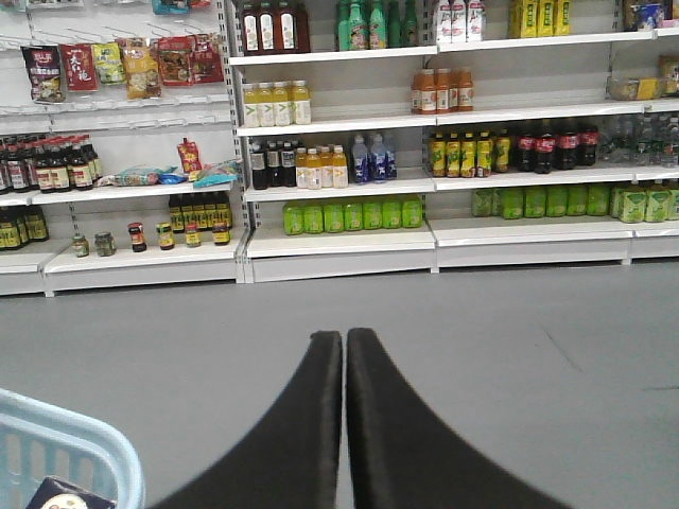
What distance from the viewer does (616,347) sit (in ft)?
5.984

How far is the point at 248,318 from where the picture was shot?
2.169 metres

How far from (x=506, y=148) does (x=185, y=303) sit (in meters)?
1.627

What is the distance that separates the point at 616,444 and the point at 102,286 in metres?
2.156

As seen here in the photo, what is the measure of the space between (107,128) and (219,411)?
5.430 feet

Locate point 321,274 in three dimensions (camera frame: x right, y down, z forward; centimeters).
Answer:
(-7.2, 16.8, 247.2)

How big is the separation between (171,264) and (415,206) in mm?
1189

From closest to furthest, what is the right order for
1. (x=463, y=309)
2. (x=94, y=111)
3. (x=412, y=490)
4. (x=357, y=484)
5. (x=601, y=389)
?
1. (x=412, y=490)
2. (x=357, y=484)
3. (x=601, y=389)
4. (x=463, y=309)
5. (x=94, y=111)

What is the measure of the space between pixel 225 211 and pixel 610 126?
191.7 centimetres

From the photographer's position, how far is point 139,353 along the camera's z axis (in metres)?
1.968

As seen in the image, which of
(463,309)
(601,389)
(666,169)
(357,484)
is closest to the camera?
(357,484)

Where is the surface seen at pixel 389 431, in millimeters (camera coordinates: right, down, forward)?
(8, 28, 77)

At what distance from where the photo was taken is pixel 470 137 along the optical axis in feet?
8.006

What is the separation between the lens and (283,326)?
209.5 cm

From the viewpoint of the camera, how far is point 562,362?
1757 millimetres

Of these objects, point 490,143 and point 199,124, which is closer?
point 490,143

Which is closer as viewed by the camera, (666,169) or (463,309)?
(463,309)

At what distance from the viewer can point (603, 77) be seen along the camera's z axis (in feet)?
8.308

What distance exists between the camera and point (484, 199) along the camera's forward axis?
8.670 feet

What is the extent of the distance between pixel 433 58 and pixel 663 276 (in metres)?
1.416

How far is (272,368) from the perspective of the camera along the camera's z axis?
181.8 centimetres

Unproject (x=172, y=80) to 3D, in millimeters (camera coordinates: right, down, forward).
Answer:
(-788, -760, 2526)

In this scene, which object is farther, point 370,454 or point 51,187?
point 51,187
